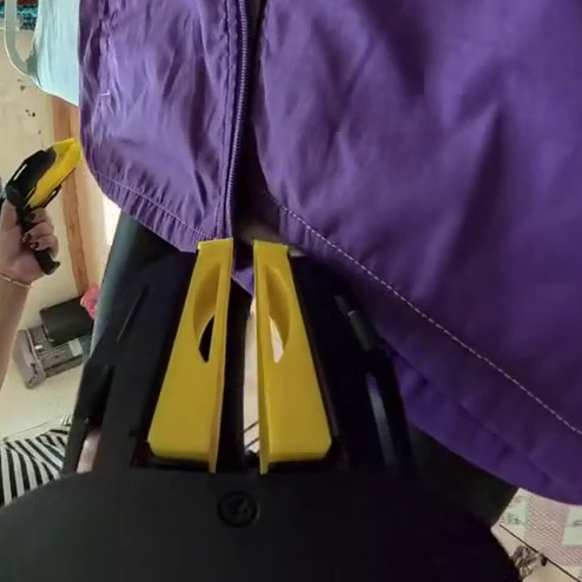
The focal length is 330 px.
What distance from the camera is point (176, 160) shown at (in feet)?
0.73

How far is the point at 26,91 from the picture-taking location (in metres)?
1.84

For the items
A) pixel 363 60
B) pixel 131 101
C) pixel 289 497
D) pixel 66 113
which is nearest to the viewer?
pixel 289 497

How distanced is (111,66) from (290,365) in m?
0.35

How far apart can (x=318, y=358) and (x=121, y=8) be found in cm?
37.2

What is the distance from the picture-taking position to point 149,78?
213 millimetres

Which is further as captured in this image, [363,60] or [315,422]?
[363,60]

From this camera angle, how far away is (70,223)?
2.79m

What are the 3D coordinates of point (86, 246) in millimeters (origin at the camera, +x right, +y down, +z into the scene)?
(-2053, -415, 2906)

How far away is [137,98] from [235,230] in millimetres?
164

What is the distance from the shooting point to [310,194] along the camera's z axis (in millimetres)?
162

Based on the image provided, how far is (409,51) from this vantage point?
10.6 cm

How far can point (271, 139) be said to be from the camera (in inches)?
6.58

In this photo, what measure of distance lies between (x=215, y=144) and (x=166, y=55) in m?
0.09

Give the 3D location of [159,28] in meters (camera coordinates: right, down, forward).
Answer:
(-0.096, -0.201, 0.191)

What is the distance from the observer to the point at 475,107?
99 millimetres

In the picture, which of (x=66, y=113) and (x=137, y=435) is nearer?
(x=137, y=435)

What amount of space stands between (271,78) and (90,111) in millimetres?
311

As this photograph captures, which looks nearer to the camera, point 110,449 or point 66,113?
point 110,449

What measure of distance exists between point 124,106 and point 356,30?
0.793 ft

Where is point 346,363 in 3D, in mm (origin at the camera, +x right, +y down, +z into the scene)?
(14, 18, 82)

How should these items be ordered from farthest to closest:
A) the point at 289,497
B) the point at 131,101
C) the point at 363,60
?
the point at 131,101 → the point at 363,60 → the point at 289,497

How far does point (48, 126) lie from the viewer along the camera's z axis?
2.17m
